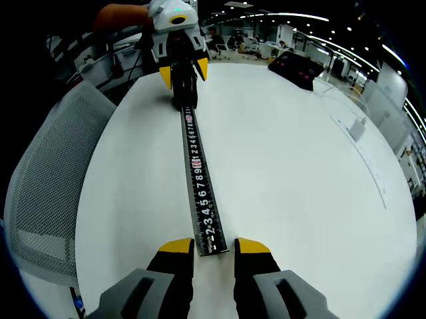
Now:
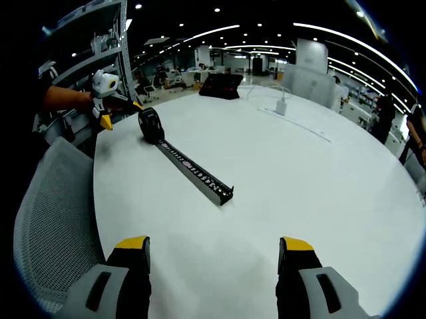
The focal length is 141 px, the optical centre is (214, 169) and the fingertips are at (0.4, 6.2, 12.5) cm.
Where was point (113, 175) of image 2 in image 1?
[120, 139]
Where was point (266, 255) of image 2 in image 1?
out of view
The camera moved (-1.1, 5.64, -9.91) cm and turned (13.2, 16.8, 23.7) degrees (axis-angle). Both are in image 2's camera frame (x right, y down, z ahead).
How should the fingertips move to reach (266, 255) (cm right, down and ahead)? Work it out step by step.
Same point in image 1: out of view, so can't triangulate
Estimated depth ≈ 13.8 cm
Right of the camera ≈ 6.2 cm
Down from the camera ≈ 10.3 cm
From the fingertips = (right, down, depth) − fingertips = (6.2, 10.3, 13.8) − (0.4, 6.2, 12.5) = (5.8, 4.1, 1.3) cm
Between the fingers? no
